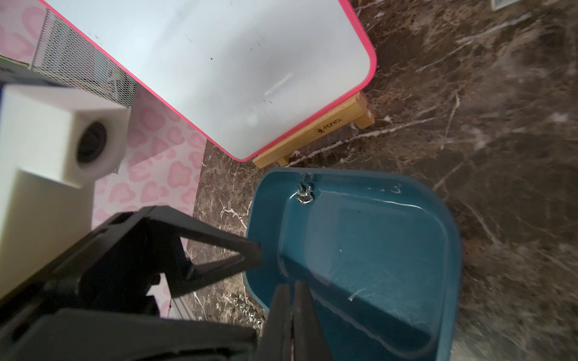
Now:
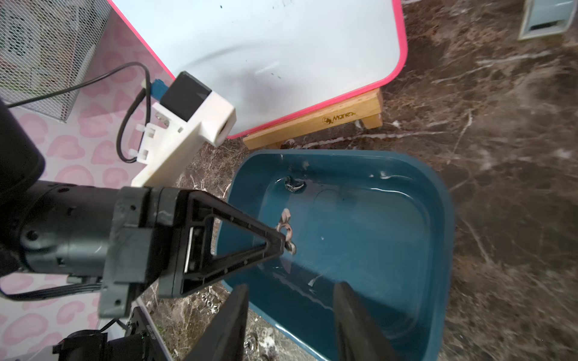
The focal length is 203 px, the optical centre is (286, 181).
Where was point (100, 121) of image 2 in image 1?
[144, 166]
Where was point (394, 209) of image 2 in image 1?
[396, 202]
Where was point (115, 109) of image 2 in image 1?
[153, 153]
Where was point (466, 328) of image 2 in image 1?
[482, 314]
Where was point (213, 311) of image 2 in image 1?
[251, 320]
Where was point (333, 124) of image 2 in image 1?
[326, 132]
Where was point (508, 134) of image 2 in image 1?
[498, 108]
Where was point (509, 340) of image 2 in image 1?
[529, 322]
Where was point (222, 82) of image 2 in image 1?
[227, 116]
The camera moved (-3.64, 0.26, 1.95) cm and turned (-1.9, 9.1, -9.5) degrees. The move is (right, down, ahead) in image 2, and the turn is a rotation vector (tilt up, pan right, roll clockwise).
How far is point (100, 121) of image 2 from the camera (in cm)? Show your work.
Same point in image 1: (144, 166)
Lens distortion: small
Corrected for the turn = (144, 166) rotated by (1.9, -9.1, 9.5) degrees = (95, 127)
Parallax in y = 127 − 121 = 6 px, too small to triangulate
Depth ≈ 54.6 cm
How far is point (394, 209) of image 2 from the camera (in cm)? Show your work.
Same point in image 1: (396, 202)
Lens distortion: small
Corrected for the turn = (396, 202) rotated by (1.9, -9.1, 9.5) degrees = (353, 208)
Parallax in x = 353 − 394 = -41 px
Pixels from centre = 353 − 286 = 67 px
Depth = (focal length × move right − pixels from centre × move ahead) ÷ parallax = (203 × (-3.64) − 67 × 1.95) ÷ (-41) = (-738.92 − 130.65) ÷ (-41) = -869.57 ÷ (-41) = 21.2 cm
